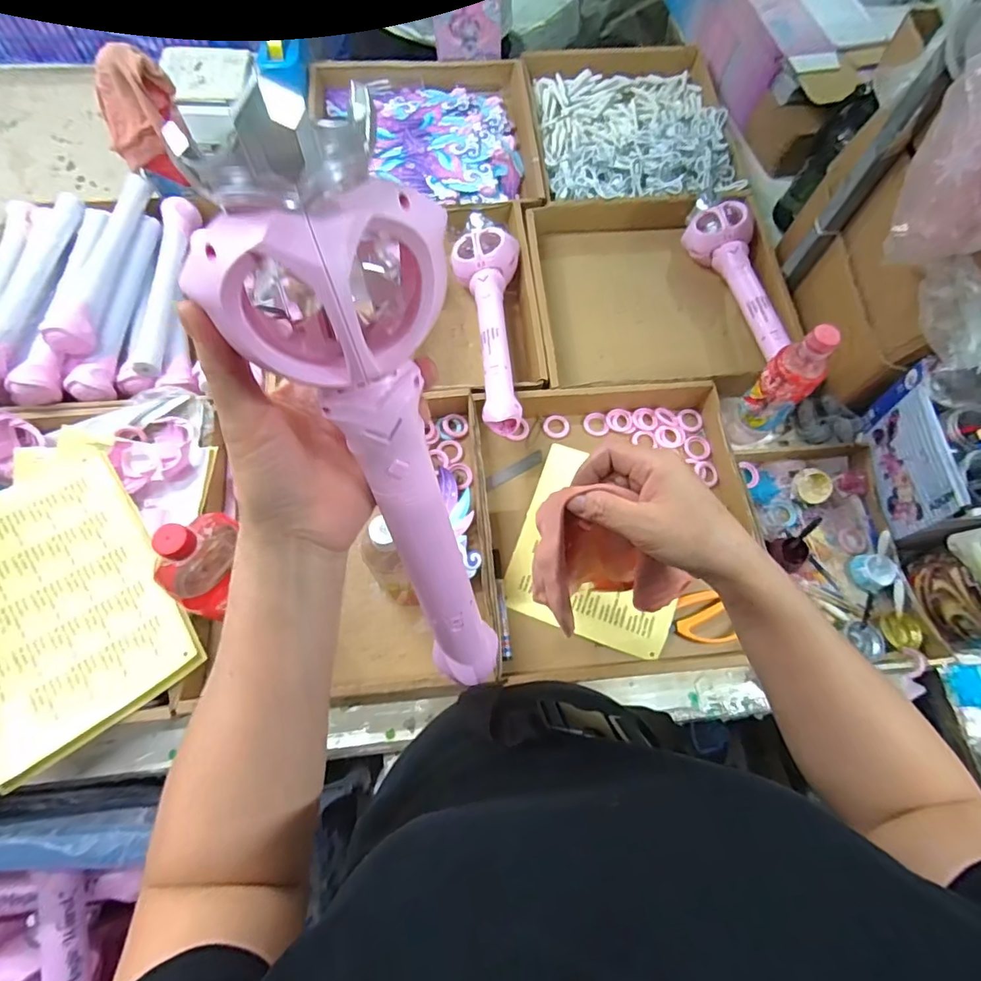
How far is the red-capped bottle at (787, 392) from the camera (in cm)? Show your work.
Opposite edges: (728, 439), (841, 336)
Actual size: about 19.4 cm
Size in pixels = sqrt((841 - 728)^2 + (439 - 336)^2) = 153 px
Focal length: about 520 px
Depth = focal length * actual size / size in pixels = 520 * 19.4 / 153 = 65.9 cm
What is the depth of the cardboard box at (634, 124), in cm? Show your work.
Opposite edges: (535, 124), (728, 124)
Actual size: about 34.8 cm
Size in pixels = 728 - 535 = 193 px
Depth = focal length * actual size / size in pixels = 520 * 34.8 / 193 = 93.8 cm
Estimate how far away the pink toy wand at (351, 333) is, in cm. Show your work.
Opposite edges: (164, 130), (496, 638)
Actual size: about 33.7 cm
Size in pixels = sqrt((496 - 164)^2 + (638 - 130)^2) = 607 px
Depth = focal length * actual size / size in pixels = 520 * 33.7 / 607 = 28.9 cm
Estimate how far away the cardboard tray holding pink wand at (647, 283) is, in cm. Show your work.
Opposite edges: (535, 295), (790, 295)
Actual size: about 40.3 cm
Size in pixels = 790 - 535 = 255 px
Depth = focal length * actual size / size in pixels = 520 * 40.3 / 255 = 82.2 cm
